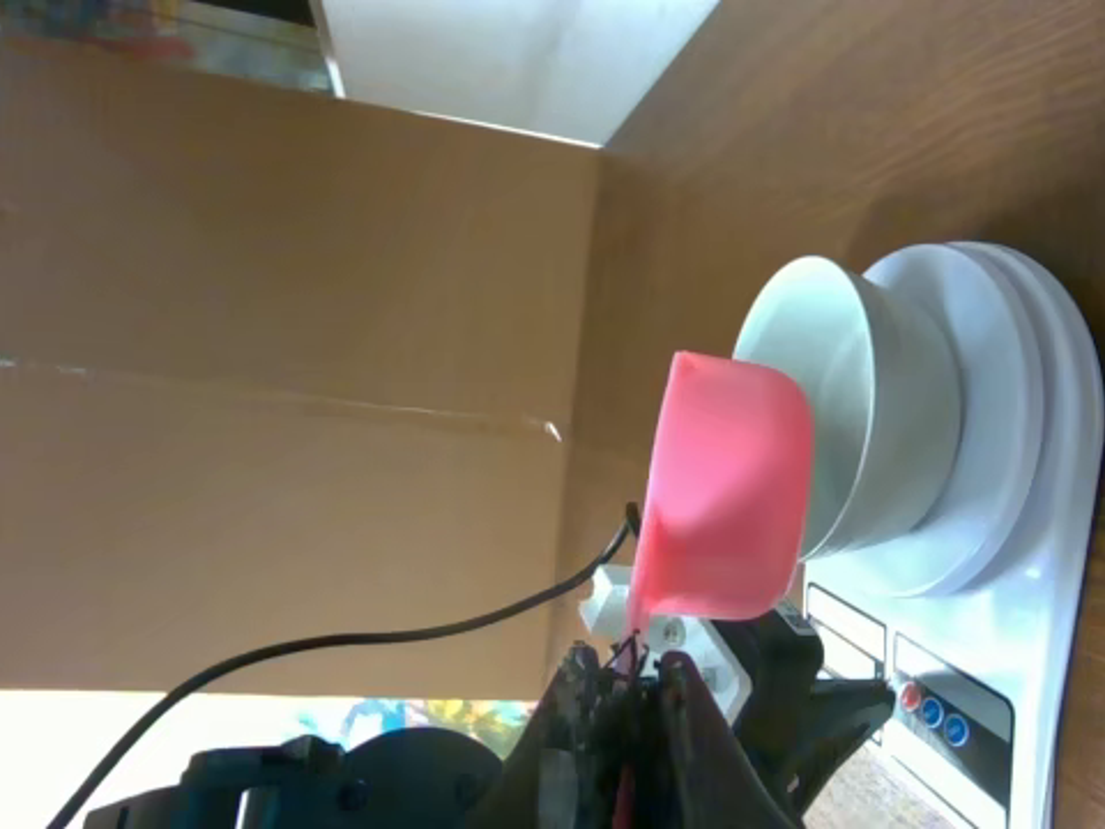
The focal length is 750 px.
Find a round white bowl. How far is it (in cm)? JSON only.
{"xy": [892, 427], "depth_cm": 24.3}
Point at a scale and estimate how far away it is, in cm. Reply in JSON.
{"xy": [942, 606], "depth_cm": 28.6}
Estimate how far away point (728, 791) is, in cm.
6.0
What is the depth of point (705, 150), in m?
0.67
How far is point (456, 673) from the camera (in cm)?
106.6
